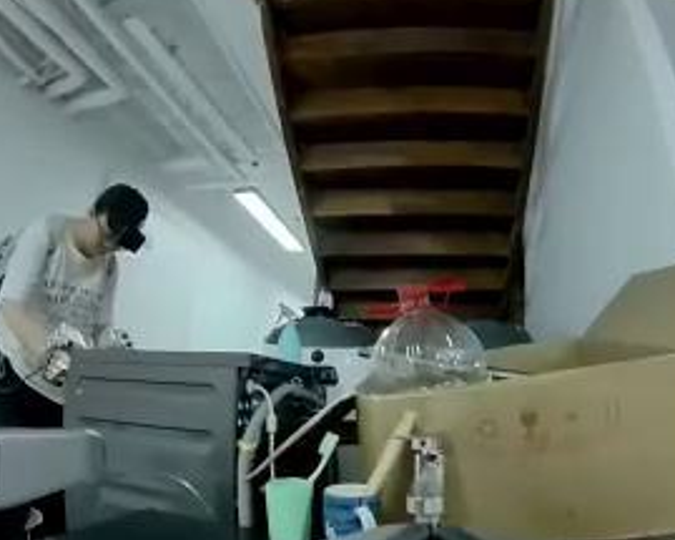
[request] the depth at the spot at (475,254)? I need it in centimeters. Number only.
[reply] 212.2
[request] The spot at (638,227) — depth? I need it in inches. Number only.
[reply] 35.0
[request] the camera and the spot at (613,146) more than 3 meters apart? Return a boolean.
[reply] false
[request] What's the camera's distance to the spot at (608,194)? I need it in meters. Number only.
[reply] 1.108
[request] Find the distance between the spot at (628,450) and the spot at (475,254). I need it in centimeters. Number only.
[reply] 181.5
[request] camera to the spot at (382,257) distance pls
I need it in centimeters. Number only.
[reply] 239.5
